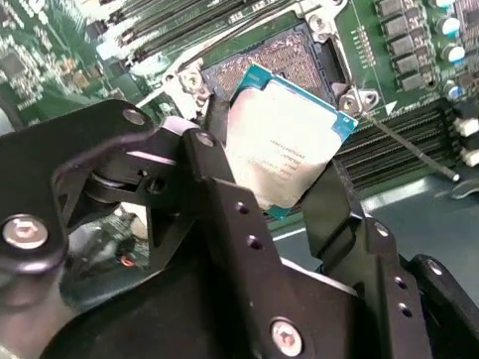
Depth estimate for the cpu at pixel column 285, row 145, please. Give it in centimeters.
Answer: 15.1 cm.
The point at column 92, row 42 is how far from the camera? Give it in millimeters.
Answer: 204 mm.
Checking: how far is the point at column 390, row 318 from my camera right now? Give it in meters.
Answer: 0.082 m.
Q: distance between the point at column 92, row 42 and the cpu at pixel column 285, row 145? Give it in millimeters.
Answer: 123 mm.
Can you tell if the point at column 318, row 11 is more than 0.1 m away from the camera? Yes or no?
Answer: Yes.
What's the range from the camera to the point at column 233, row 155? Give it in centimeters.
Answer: 15.2 cm.
